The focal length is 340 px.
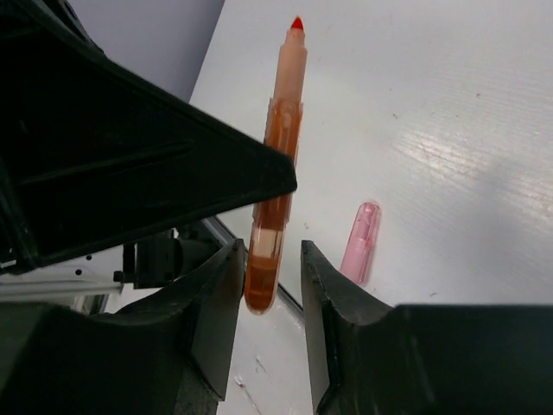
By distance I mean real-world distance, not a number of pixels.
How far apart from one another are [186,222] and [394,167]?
27.5 centimetres

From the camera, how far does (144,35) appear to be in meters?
0.61

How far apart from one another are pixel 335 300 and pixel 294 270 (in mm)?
345

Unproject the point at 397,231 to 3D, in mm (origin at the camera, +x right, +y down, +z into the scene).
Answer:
(111, 26, 331)

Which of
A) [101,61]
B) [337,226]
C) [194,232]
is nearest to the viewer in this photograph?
[101,61]

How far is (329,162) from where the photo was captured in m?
0.40

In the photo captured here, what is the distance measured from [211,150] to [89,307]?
101.9 cm

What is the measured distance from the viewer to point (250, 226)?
0.49 metres

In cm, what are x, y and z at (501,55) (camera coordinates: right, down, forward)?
(18.4, -12.6, 28.3)

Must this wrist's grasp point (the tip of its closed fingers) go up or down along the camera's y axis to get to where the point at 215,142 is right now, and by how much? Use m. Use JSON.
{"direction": "up", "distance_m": 0.040}

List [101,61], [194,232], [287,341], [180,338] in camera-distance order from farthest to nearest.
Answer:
1. [194,232]
2. [287,341]
3. [101,61]
4. [180,338]

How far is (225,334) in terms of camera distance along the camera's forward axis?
11.4cm

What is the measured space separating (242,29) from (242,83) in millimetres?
98

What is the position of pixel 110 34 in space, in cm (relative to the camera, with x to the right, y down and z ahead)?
(-29.9, -29.4, 57.6)

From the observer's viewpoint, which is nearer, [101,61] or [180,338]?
[180,338]

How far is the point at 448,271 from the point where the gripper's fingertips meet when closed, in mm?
212

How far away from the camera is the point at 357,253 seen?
34.9 centimetres

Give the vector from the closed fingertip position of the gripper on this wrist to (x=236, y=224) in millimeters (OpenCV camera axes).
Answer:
(-66, 10, 367)

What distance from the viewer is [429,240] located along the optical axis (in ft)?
1.01

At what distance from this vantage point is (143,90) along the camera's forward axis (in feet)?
0.34

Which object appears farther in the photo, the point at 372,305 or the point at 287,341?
the point at 287,341

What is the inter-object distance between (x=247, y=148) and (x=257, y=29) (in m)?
0.49

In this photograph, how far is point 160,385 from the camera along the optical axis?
0.201 feet

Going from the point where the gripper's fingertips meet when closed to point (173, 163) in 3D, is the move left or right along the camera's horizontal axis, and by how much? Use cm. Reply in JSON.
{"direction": "left", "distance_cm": 3.0}

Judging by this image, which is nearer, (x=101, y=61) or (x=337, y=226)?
(x=101, y=61)

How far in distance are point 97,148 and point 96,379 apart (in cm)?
7.9

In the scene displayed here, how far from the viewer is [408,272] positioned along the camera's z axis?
31.9cm
